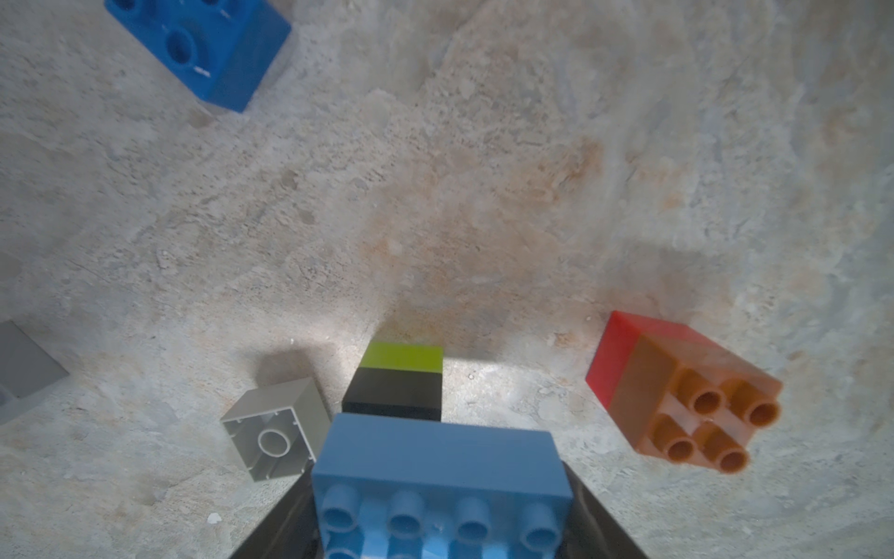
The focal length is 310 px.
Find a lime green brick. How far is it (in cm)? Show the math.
Location: (404, 355)
Endpoints: (364, 354), (442, 360)
Apparent size = sqrt((442 - 364)^2 + (360 - 354)^2) = 78 px
Real size ≈ 3.2 cm
Depth = focal length * real size / apparent size = 310 * 3.2 / 78 = 12.7 cm
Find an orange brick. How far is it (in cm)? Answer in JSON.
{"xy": [692, 402], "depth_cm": 9.0}
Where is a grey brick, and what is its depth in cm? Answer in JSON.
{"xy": [277, 426], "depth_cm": 13.2}
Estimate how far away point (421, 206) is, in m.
0.120
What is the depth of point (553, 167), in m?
0.114
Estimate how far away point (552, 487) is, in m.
0.070
